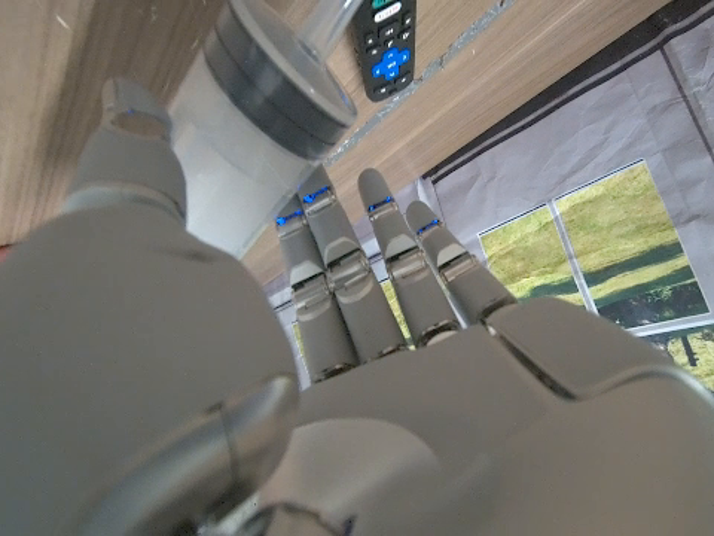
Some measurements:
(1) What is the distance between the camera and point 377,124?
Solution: 350 mm
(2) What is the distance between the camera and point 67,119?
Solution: 197 mm
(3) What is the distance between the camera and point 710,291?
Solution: 361 mm
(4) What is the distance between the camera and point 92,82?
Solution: 182 mm
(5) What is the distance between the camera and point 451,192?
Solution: 562 mm
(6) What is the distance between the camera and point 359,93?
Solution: 284 mm
